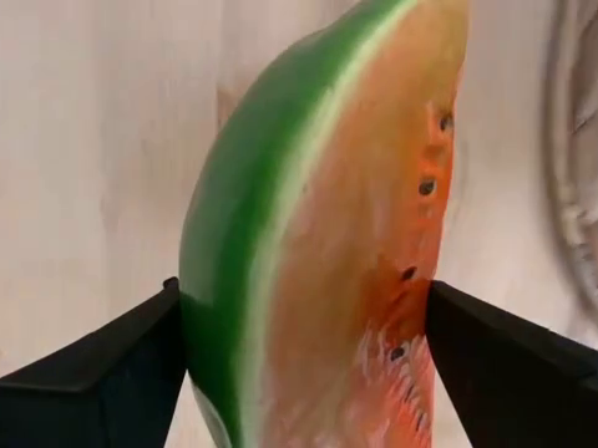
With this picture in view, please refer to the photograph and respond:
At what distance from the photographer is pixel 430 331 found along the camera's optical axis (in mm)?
103

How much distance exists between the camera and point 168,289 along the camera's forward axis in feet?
0.32

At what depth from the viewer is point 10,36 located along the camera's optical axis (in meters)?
0.13

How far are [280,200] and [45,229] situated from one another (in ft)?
0.42

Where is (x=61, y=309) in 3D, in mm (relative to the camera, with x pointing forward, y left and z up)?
(160, 98, -35)

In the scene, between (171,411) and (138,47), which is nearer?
(171,411)

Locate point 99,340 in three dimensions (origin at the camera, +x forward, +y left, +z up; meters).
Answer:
(0.068, 0.035, -0.020)

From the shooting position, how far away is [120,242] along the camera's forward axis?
15.7cm

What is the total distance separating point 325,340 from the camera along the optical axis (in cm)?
8.0

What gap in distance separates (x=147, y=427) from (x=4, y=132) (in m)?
0.13

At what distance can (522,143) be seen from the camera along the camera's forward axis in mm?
173

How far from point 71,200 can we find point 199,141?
55mm

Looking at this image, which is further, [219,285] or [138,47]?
[138,47]

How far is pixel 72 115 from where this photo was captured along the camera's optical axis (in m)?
0.14

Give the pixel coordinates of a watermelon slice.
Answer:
[314,237]

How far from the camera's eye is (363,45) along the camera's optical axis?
0.07 m

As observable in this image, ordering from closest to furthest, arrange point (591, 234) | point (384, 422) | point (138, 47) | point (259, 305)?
point (259, 305) → point (384, 422) → point (138, 47) → point (591, 234)

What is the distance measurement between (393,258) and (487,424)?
37mm
